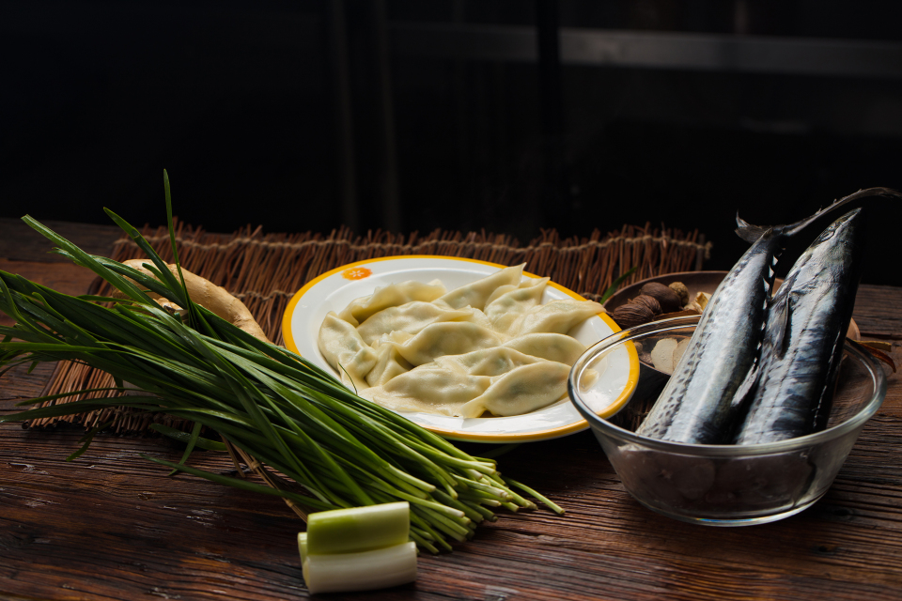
Based on the photo, the length of the plate of dumplings @ (459, 346) is estimated at 10 in.
Taking its longest dimension, the bamboo mat @ (316, 255) measures about 22 in.
Measured in 3D, the distance from the ginger root @ (204, 299) to the clear glass bowl @ (721, 465) is 15 in.
